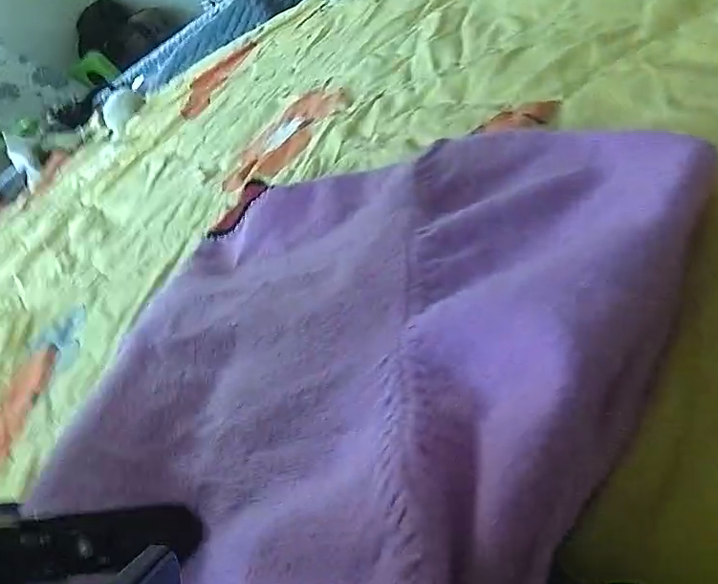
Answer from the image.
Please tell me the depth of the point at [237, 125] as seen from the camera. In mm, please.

542 mm.

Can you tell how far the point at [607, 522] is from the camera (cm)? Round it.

14 cm.

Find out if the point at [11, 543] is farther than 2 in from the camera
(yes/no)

Yes.

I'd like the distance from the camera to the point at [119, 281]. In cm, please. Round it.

47 cm.

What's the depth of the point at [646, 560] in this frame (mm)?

126 mm.

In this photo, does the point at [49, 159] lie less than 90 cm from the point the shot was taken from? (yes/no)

No.

